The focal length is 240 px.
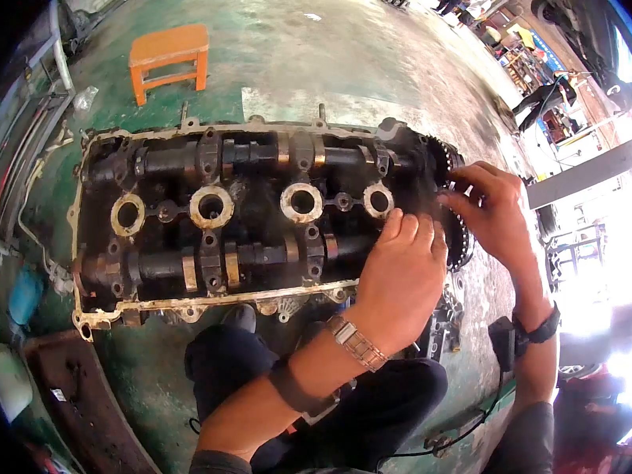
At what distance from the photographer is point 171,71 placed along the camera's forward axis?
655mm

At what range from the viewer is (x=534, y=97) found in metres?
1.713

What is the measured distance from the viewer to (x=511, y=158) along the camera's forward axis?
173.5cm

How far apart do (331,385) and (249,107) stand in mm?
931

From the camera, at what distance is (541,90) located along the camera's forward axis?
1.523m

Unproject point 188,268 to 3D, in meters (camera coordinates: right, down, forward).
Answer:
(-0.102, 0.025, 0.173)

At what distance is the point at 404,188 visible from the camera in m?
0.278

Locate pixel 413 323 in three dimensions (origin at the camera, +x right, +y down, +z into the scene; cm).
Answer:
(8.2, 7.4, 18.6)

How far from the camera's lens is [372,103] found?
1.095 m

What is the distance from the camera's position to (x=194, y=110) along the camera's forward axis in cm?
72.8

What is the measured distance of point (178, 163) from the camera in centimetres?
18.9

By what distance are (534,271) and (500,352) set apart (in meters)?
0.105

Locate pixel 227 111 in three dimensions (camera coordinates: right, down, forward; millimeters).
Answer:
(-347, -478, 797)

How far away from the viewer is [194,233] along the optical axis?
21.0 centimetres

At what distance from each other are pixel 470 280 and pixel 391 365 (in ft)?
3.152
